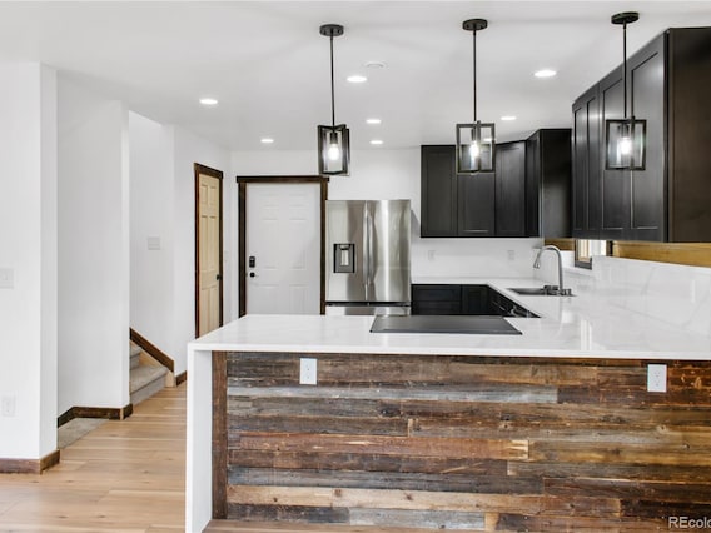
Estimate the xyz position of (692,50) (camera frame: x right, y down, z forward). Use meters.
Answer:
(1.43, -0.92, 2.58)

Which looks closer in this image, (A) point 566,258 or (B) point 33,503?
(B) point 33,503

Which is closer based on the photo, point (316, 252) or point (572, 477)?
point (572, 477)

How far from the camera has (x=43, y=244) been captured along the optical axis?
3396mm

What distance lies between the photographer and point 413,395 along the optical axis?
8.60 ft

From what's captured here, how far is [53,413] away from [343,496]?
1931 millimetres

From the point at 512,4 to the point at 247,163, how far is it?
182 inches

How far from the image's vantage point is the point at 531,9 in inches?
103

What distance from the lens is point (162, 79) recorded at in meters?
3.73

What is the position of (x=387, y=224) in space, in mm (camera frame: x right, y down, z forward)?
(302, -397, 5742)

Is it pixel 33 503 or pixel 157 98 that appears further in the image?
pixel 157 98

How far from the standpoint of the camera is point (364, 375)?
8.65 ft

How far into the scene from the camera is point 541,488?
2.59 metres

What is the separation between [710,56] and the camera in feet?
8.50

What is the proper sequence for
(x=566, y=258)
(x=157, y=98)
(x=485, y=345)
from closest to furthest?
(x=485, y=345)
(x=157, y=98)
(x=566, y=258)

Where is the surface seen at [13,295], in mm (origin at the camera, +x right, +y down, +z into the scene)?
(-1924, 165, 3384)

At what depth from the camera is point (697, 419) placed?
2.51 metres

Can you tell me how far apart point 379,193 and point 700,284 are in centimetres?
416

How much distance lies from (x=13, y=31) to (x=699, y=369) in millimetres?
3442

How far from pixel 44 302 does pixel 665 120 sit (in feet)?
10.8

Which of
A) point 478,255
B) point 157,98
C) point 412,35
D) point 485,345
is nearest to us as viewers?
point 485,345

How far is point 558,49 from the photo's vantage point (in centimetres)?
314

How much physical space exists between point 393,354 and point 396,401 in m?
0.20
